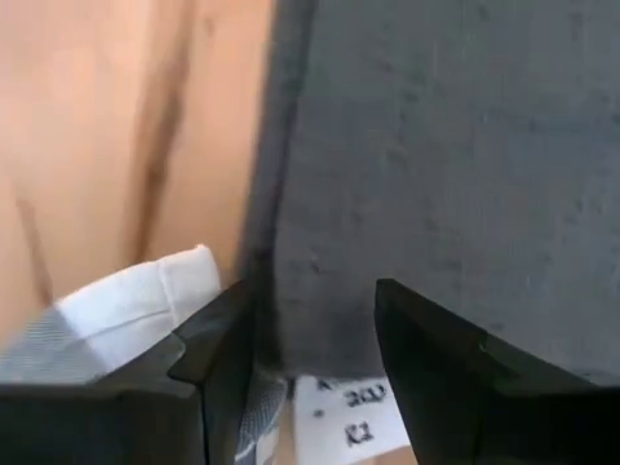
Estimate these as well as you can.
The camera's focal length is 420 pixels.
How much distance separates the camera from point (594, 125)?
[A] 7.2 cm [B] 25.2 cm [C] 13.4 cm [D] 3.8 cm
[C]
So which is further, the white label @ (345, 393) or point (133, 364)?
[A] the white label @ (345, 393) [B] point (133, 364)
[A]
point (30, 165) further than 20 cm from cam
[A] No [B] Yes
[A]
Which of point (510, 147) or point (18, 43) is the shorter distance from the camera?
[A] point (510, 147) [B] point (18, 43)
[B]
Length of the straight line joining the white label @ (345, 393) and point (510, 147)?
[A] 8.9 cm [B] 14.0 cm
[A]
Tell me how far into the scene point (84, 162) sits, measured from the camera.
[A] 6.3 cm [B] 11.3 cm
[B]
what is distance between point (230, 224) and point (18, 43)
[A] 3.6 cm [B] 1.7 cm [C] 7.5 cm
[C]
how far is point (30, 165) from point (133, 364) in real life
[A] 8.0 cm [B] 3.6 cm [C] 5.4 cm
[A]
